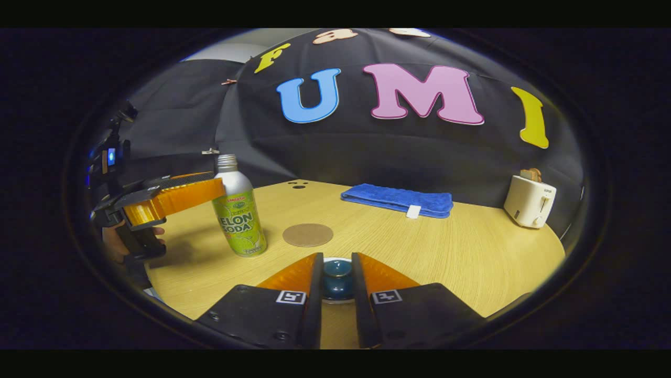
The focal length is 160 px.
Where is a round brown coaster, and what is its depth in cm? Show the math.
Pixel: (307, 234)
Opposite edges: (282, 235), (333, 235)
Apparent size = 333 - 282 = 51 px
Actual size ~ 10.1 cm
Depth = focal length * actual size / apparent size = 160 * 10.1 / 51 = 31.7 cm
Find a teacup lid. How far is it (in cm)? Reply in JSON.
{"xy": [337, 278], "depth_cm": 11.1}
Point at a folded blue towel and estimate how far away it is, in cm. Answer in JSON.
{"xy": [398, 200], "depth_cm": 43.6}
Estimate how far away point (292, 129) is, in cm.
63.8
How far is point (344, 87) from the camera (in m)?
0.406
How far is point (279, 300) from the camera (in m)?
0.060
